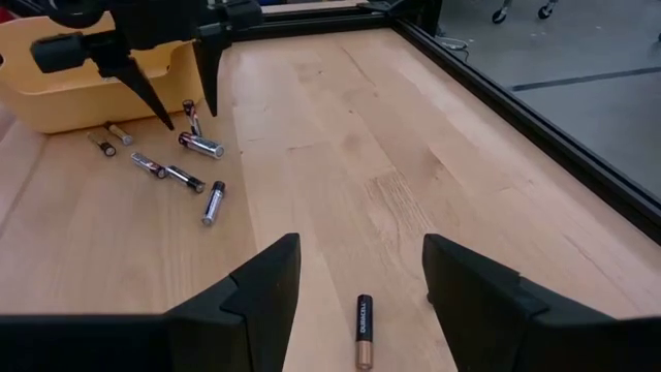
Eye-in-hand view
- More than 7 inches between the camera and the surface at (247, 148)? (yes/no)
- yes
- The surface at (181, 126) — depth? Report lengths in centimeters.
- about 37.4 centimeters
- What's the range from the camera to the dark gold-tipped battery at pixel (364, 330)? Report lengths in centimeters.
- about 20.6 centimeters
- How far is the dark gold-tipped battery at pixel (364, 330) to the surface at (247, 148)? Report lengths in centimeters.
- about 22.1 centimeters
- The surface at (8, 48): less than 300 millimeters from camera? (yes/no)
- no
